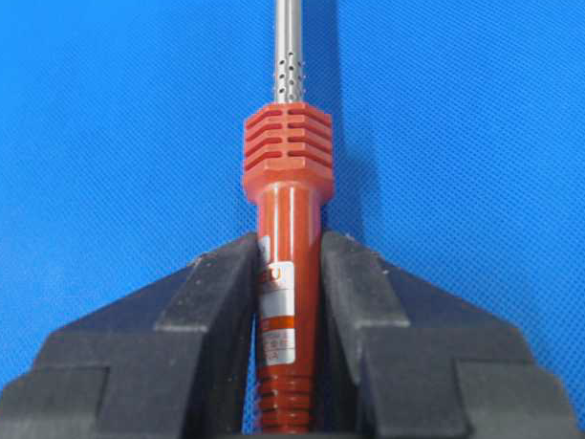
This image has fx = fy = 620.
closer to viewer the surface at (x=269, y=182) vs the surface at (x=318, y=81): The surface at (x=269, y=182)
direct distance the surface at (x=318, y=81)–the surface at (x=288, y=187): 4.9 centimeters
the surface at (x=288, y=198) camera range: 14.8 centimeters
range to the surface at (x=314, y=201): 15.1 centimeters
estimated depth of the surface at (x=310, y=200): 15.0 centimeters
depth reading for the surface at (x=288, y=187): 14.9 centimeters
